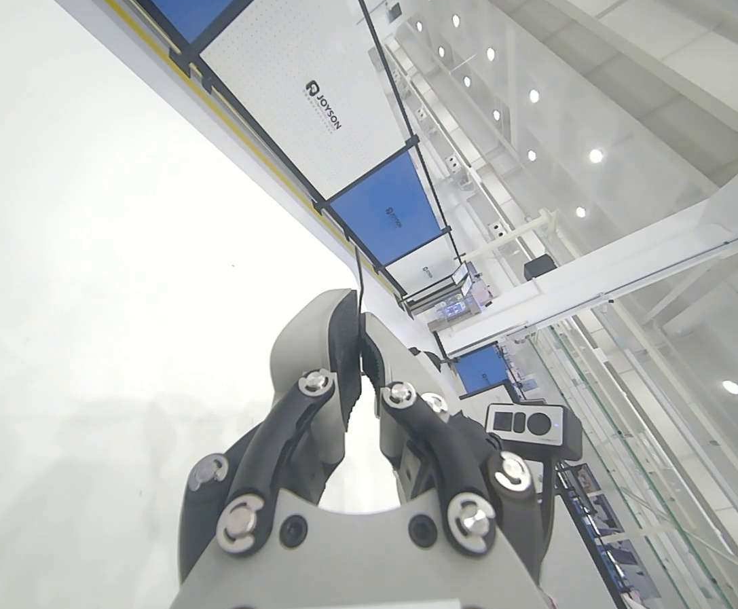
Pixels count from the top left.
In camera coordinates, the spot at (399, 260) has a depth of 3744 mm.
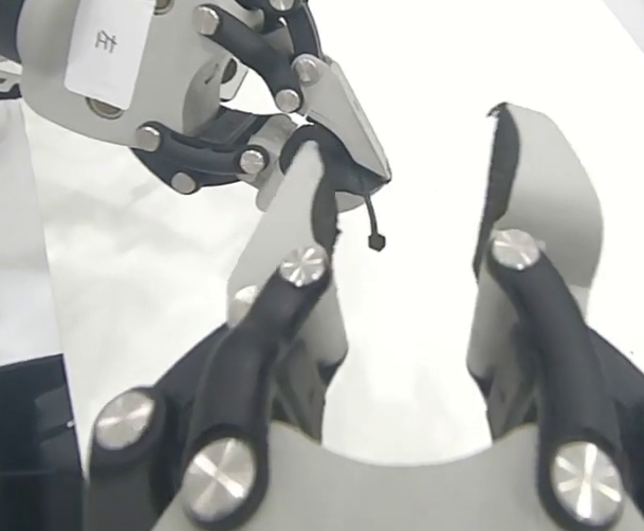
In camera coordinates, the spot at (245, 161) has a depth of 161 mm.
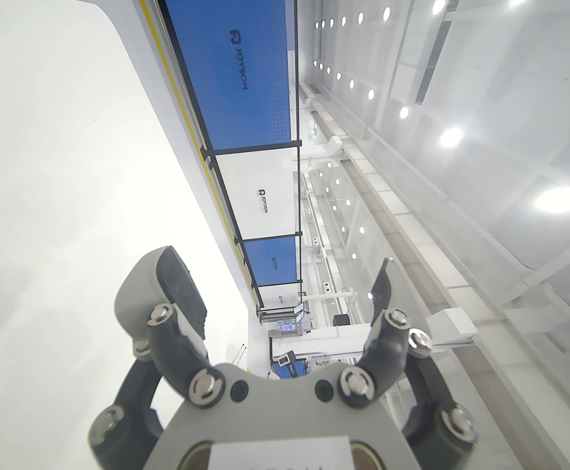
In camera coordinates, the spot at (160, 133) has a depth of 374 mm.
